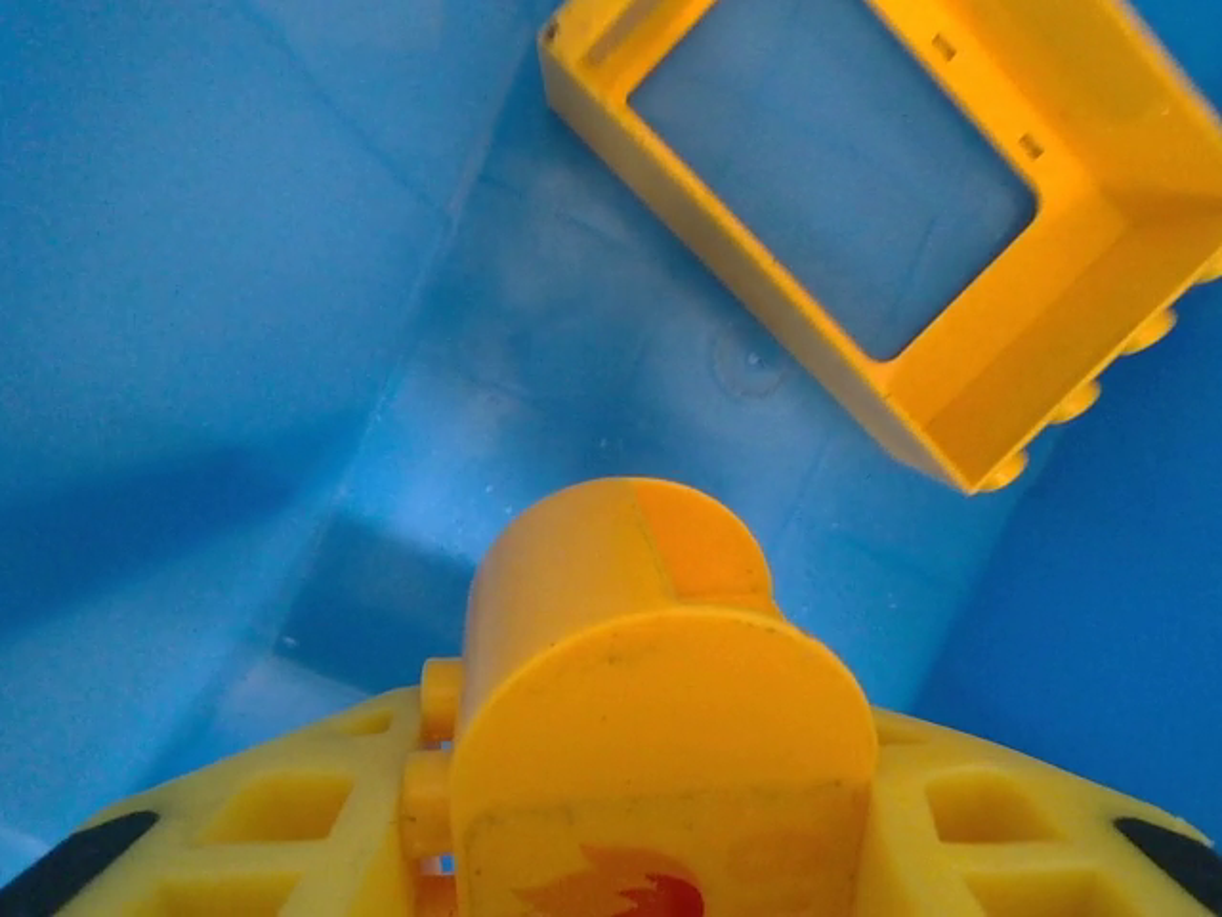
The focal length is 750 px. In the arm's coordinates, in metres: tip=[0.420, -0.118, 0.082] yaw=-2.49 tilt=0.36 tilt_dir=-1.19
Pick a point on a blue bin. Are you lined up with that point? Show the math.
Blue bin: at (333, 306)
Where the gripper would land: (630, 741)
Gap right in the picture: about -0.050 m
Gap up in the picture: about 0.060 m
Picture right, in the arm's axes = (cos(yaw), sin(yaw)) = (cos(-2.49), sin(-2.49)) = (-0.795, -0.606)
Picture up, in the arm's axes = (-sin(yaw), cos(yaw)) = (0.606, -0.795)
Move = gap right * picture right + gap up * picture up = -0.050 * (-0.795, -0.606) + 0.060 * (0.606, -0.795) = (0.076, -0.017) m
Goal = tip + move = (0.420, -0.118) + (0.076, -0.017) = (0.496, -0.135) m
Distance to move = sqrt(0.076^2 + (-0.017)^2) = 0.078 m
Lined up (within 0.02 m)? 0.078 >= 0.02, so no
